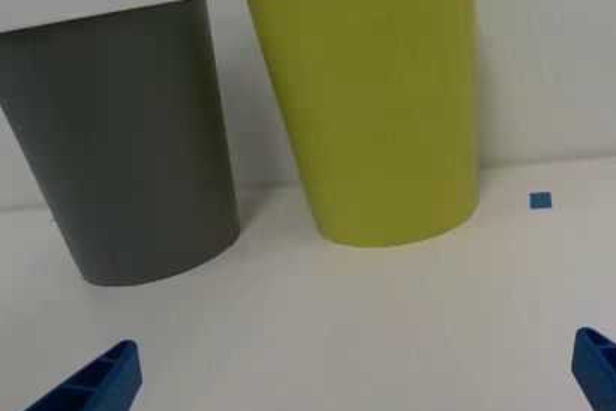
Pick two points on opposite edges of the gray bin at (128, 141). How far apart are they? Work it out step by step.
Physical span ≈ 22.9 cm
Edge pixels: (97, 16), (140, 283)
Span in the image = √((140 - 97)² + (283 - 16)²) = 270 px
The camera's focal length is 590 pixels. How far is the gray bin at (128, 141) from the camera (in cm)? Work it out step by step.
Distance from the camera = focal length × physical span / span in the image = 590 × 22.9 / 270 = 50.0 cm
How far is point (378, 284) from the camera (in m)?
0.450
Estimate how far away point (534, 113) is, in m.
0.630
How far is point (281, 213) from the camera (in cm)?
63.1
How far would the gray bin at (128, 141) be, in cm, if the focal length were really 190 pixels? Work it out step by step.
Distance from the camera = focal length × physical span / span in the image = 190 × 22.9 / 270 = 16.1 cm
